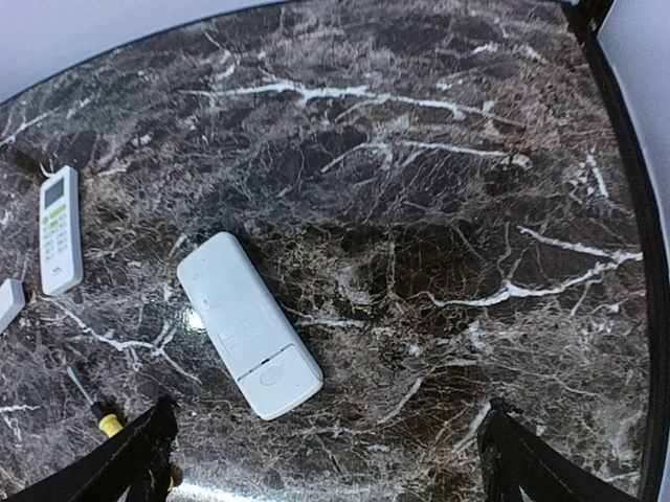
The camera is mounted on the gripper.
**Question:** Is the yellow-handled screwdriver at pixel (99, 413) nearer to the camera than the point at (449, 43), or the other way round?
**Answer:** The yellow-handled screwdriver at pixel (99, 413).

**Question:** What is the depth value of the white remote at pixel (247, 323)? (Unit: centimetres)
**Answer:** 23.7 cm.

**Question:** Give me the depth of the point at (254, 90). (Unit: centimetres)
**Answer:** 30.9 cm.

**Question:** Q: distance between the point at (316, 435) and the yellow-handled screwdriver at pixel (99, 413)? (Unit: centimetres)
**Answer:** 18.9 cm.

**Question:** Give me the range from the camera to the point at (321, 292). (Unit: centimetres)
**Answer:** 25.1 cm.

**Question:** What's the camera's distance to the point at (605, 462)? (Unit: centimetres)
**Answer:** 17.8 cm.

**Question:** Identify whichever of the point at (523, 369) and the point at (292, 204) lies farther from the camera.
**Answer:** The point at (292, 204).

